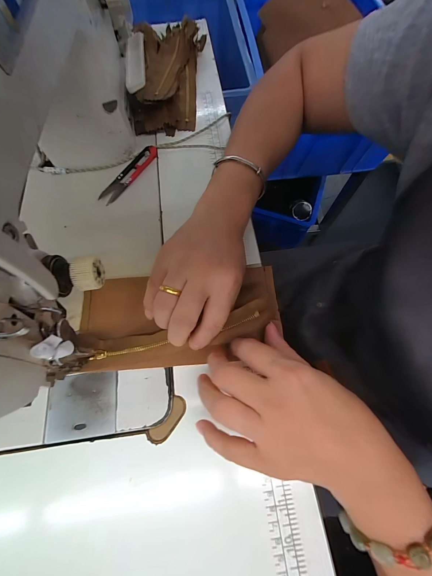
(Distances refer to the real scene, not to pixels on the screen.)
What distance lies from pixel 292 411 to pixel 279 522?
11.5 centimetres

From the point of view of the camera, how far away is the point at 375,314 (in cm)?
26.9

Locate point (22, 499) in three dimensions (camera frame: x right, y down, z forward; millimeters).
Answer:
(-321, 350, 399)

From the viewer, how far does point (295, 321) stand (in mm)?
392

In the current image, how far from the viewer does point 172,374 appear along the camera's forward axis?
23.9 centimetres

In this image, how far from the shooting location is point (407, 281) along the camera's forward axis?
21.4 cm

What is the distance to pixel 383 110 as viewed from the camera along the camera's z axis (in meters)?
0.223

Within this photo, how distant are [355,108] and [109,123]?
27.2 centimetres

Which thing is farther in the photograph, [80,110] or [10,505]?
[10,505]

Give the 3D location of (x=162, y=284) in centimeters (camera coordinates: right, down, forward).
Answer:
(-4.5, -0.3, 20.0)

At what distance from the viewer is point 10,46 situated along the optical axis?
0.127m

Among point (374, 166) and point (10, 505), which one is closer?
point (10, 505)

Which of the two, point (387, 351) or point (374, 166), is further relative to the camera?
point (374, 166)

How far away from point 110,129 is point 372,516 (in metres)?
0.438

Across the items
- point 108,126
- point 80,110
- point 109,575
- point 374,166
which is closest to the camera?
point 80,110

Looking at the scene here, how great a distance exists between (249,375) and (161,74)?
45.7cm

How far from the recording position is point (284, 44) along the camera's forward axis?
0.651 metres

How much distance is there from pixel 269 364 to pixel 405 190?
22.1 cm

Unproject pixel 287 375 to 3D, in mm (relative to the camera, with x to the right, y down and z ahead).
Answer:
(50, 61, 169)

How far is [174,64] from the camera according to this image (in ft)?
1.258

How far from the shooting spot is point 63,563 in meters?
0.361

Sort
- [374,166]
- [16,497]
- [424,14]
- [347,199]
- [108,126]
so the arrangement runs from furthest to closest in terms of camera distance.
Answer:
[347,199]
[374,166]
[16,497]
[108,126]
[424,14]

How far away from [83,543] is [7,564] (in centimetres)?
9.6
